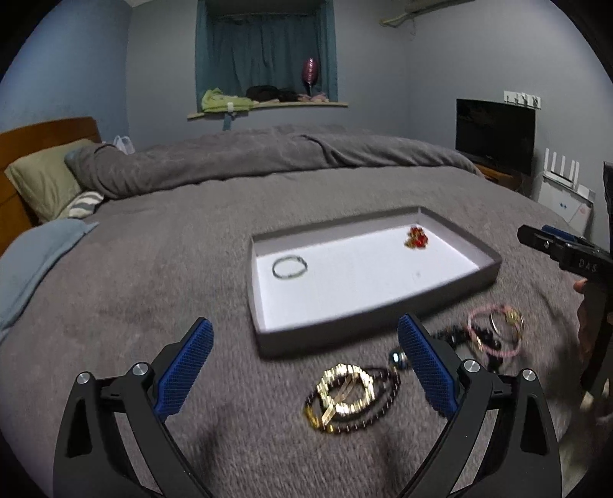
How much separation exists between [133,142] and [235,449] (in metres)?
2.598

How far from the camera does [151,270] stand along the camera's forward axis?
0.318 metres

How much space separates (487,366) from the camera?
143 mm

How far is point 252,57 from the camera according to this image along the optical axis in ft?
6.724

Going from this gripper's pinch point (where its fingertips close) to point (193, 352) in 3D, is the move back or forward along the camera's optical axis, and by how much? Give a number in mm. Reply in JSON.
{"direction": "back", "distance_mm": 43}

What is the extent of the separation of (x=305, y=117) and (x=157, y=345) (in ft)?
7.935

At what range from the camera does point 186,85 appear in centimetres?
160.3

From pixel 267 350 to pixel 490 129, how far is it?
1.853 meters

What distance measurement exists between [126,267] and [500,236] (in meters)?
0.680

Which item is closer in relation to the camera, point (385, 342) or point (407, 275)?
point (385, 342)

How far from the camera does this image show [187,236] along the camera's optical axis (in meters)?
0.412

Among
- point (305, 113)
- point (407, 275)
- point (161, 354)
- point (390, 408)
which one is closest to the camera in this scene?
point (161, 354)

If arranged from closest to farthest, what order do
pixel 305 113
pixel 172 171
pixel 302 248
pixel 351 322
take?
pixel 351 322, pixel 302 248, pixel 172 171, pixel 305 113

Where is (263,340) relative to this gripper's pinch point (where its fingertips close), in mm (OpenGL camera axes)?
(-33, -33, -43)

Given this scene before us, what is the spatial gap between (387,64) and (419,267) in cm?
279.0

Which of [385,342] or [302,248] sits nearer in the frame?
[385,342]

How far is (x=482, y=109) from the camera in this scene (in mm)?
1084

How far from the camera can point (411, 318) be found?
0.338 feet

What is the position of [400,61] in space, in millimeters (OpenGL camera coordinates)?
(1094, 2228, -1886)

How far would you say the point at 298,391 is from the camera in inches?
6.10

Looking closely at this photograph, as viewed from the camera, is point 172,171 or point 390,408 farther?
point 172,171

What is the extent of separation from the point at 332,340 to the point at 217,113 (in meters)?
2.350

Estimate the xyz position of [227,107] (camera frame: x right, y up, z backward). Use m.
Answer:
(-0.739, 1.368, -1.810)

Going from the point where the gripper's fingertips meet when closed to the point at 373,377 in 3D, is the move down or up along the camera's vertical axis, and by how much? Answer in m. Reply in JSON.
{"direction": "down", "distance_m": 0.060}

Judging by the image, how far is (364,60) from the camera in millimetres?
1852

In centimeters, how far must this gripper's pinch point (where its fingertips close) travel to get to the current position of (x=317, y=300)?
12.4

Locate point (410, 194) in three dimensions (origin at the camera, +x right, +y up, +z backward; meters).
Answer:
(0.266, 0.151, -0.548)
